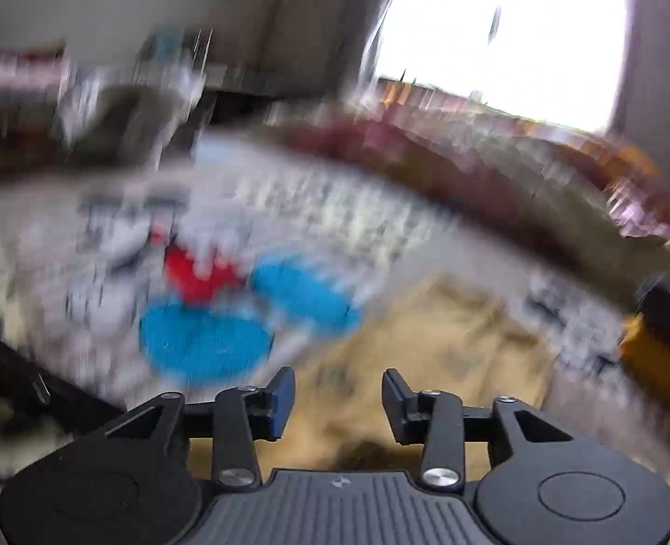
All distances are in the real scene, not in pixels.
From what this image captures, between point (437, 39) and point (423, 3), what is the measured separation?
263mm

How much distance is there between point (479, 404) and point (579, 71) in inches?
73.66

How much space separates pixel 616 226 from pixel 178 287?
2.443 ft

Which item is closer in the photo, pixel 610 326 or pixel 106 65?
pixel 610 326

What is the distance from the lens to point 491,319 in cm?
29.8

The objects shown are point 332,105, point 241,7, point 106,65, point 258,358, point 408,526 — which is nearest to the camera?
point 408,526

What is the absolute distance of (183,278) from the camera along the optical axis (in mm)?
260

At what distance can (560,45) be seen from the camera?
1204 millimetres

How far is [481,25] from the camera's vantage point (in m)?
1.384

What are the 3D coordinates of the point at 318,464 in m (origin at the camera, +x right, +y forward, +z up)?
(-0.008, 0.149, -0.092)

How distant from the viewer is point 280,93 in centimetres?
188.3

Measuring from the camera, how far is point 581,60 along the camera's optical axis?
1172 mm

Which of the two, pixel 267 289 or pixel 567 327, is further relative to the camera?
pixel 567 327

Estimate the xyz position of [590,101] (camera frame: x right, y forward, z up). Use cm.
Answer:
(125.7, 121.7, 87.5)

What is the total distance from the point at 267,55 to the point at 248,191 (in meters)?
2.043

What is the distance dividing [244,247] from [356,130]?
676 mm

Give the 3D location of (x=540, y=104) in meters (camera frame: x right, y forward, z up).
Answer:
(1.013, 1.364, 0.853)

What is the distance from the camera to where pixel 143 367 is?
17.6cm

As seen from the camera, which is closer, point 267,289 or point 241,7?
point 267,289

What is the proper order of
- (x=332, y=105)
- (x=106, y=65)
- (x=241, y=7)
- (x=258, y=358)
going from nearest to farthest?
(x=258, y=358) → (x=332, y=105) → (x=106, y=65) → (x=241, y=7)

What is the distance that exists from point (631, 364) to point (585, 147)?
2.270ft

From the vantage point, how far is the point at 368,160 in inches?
32.94

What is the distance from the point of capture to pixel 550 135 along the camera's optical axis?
77.2 centimetres
